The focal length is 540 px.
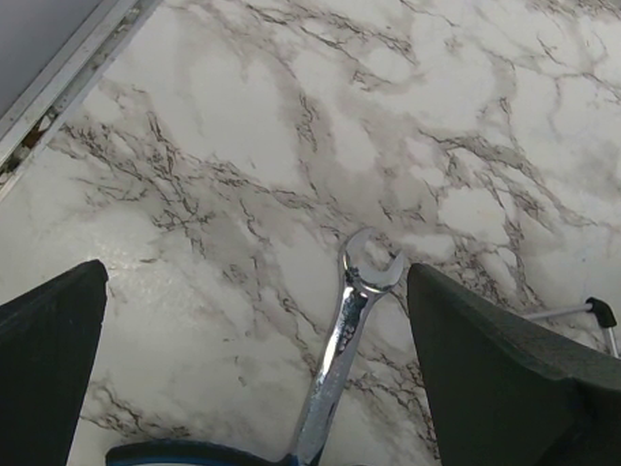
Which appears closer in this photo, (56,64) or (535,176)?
(56,64)

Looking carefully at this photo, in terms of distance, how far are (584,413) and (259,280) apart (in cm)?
27.7

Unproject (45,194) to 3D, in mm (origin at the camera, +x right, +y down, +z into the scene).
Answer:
(-156, -23, 305)

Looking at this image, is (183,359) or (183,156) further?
(183,156)

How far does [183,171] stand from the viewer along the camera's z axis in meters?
0.33

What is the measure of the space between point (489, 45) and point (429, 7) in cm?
5.7

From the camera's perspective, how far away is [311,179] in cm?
35.7

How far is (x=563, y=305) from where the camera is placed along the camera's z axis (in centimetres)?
39.8

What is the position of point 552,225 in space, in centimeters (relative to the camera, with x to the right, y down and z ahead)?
(18.0, -0.6, 40.8)

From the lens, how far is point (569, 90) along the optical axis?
439 millimetres

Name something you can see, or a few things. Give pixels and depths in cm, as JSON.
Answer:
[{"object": "silver open-ended spanner", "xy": [337, 353], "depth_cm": 34.0}]

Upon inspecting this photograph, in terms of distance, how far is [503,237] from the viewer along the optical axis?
0.39 meters

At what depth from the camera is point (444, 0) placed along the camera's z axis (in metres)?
0.42

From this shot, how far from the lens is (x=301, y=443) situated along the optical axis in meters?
0.32

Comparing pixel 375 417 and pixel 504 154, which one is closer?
pixel 375 417

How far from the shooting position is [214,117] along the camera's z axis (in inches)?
13.56

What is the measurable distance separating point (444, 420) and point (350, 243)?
0.24 m

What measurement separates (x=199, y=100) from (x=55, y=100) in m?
0.09
